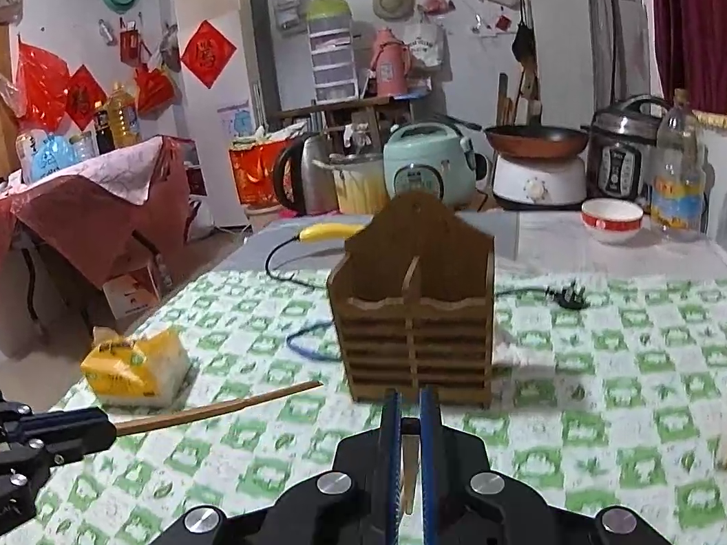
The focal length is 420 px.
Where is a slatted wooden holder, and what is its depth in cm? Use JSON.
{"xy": [412, 285], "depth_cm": 36.4}
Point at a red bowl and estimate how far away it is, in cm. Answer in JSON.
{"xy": [615, 220], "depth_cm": 67.7}
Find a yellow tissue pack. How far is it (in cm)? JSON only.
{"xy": [126, 369], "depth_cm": 40.1}
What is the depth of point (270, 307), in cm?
61.3
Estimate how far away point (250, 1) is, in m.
2.01
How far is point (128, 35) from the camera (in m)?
2.03
